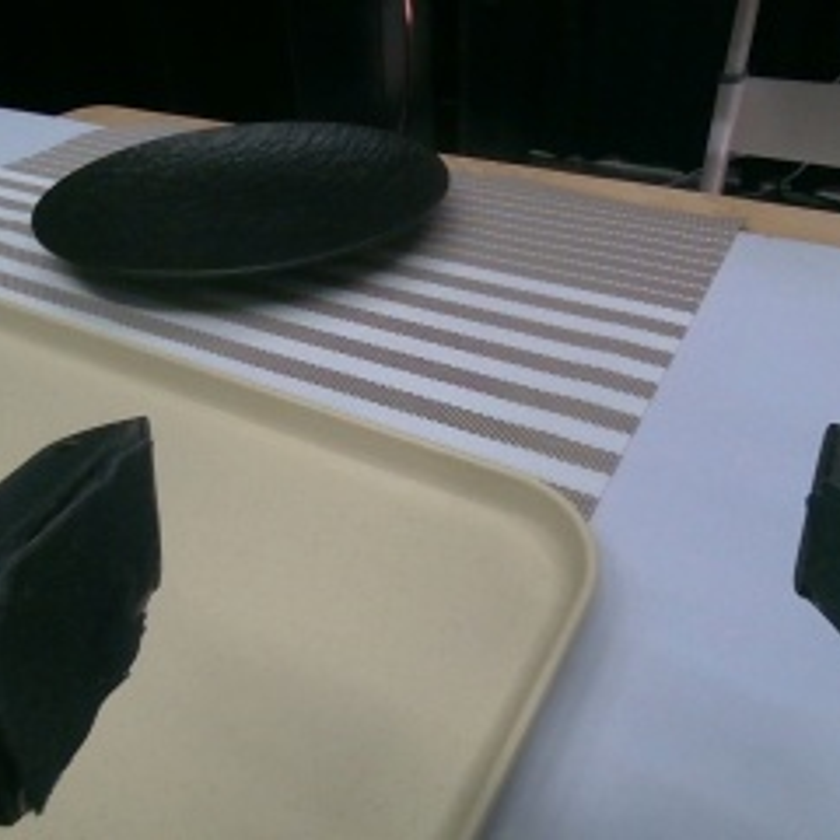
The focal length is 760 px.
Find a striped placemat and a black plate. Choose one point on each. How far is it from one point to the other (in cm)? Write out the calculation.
Striped placemat: at (488, 337), depth: about 30.6 cm
Black plate: at (260, 197), depth: about 41.1 cm
Gap in the image plane: about 14.1 cm
Depth gap = 41.1 - 30.6 = 10.5 cm
Distance = sqrt(gap in the image plane^2 + depth gap^2) = sqrt(14.1^2 + 10.5^2) = 17.6 cm
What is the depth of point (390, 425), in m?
0.26
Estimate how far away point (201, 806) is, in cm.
15.9
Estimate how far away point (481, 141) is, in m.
1.73
